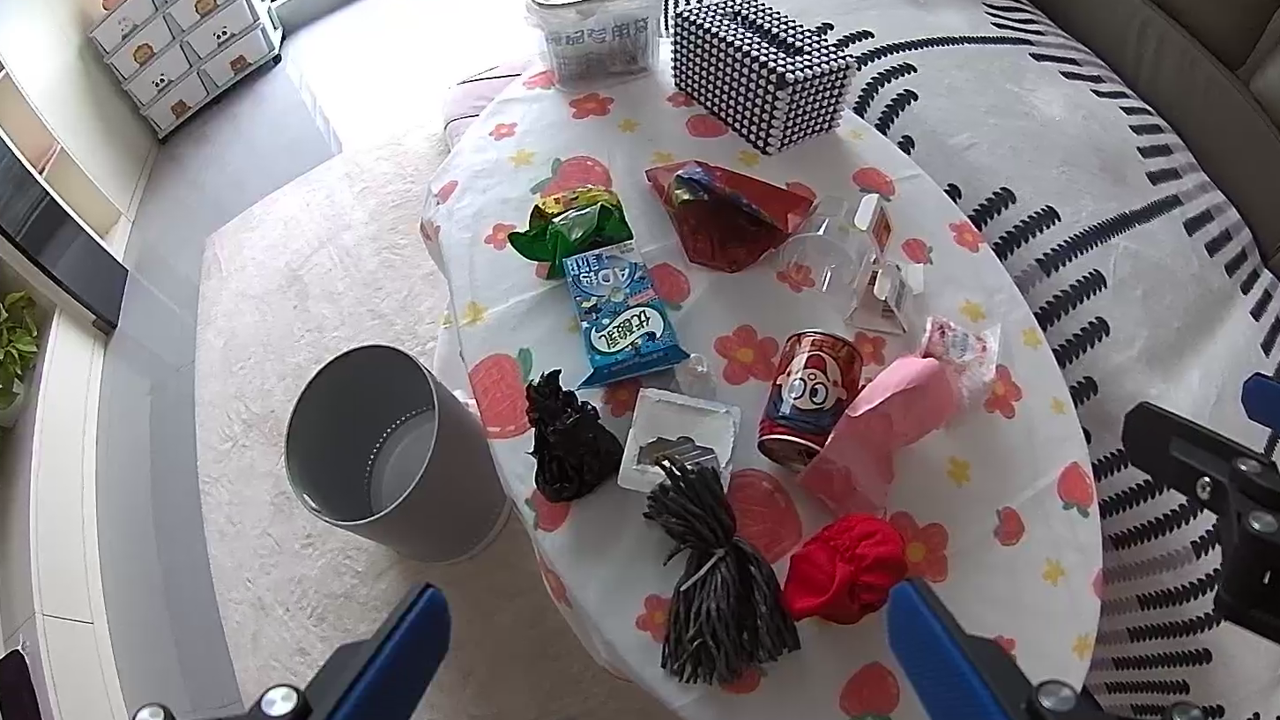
Q: Sweeping upward from the bottom border of the picture, would the blue packet at (621, 322) be reached after the red wad?
A: yes
Q: If the blue packet at (621, 322) stays put and the red wad is nudged so they separate, which way is the red wad nudged, right or left, as the camera sees it?
A: right
Q: Explaining to a person looking back at the camera: is the blue packet at (621, 322) on their right or left relative to the red wad?
A: right
